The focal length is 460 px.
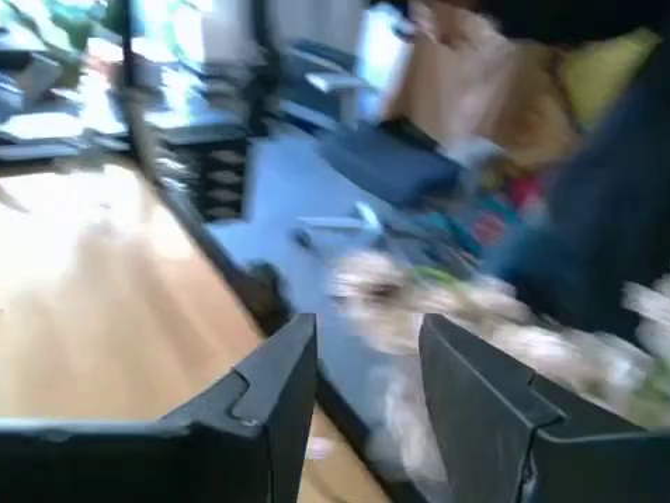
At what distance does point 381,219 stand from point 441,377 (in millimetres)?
2137

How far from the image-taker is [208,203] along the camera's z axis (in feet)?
3.134

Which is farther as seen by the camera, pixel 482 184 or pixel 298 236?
pixel 298 236

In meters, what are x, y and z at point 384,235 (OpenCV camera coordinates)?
(0.227, -0.075, 2.124)

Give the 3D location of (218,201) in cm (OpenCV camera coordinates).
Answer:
(-24.9, -10.6, 96.7)

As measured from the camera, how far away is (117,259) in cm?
57.9

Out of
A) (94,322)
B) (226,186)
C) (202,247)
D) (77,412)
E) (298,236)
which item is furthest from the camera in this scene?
(298,236)

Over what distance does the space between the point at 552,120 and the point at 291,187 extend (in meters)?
1.354

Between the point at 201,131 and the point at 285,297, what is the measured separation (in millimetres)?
497

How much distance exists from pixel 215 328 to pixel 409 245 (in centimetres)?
176.4

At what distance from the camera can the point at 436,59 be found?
5.544ft

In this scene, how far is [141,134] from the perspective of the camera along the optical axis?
2.465 feet

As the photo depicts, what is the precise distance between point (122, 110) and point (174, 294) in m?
0.379

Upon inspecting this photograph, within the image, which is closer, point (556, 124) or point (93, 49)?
point (93, 49)

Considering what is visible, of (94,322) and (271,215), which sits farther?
(271,215)

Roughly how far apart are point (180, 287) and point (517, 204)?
5.243 feet

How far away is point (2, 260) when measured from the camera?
21.03 inches

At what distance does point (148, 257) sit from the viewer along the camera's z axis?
594 millimetres

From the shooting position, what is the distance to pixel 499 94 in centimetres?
149.7

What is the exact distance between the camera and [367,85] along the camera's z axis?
6.314 feet

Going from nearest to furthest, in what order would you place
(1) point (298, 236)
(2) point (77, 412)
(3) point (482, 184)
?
(2) point (77, 412) → (3) point (482, 184) → (1) point (298, 236)

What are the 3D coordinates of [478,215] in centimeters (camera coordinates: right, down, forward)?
(62.5, -15.6, 199.8)

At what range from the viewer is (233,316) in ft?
1.772
